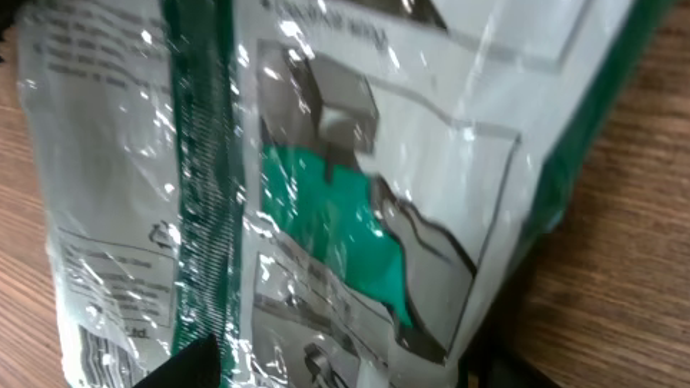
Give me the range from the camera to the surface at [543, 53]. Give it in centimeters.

~6.2 centimeters

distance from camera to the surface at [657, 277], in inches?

~2.9 inches

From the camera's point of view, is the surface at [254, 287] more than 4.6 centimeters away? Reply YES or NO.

YES

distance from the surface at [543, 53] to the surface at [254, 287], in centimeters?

~7.6 centimeters

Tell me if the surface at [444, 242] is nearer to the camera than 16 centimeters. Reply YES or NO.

YES

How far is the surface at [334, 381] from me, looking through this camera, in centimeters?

~10.1 centimeters

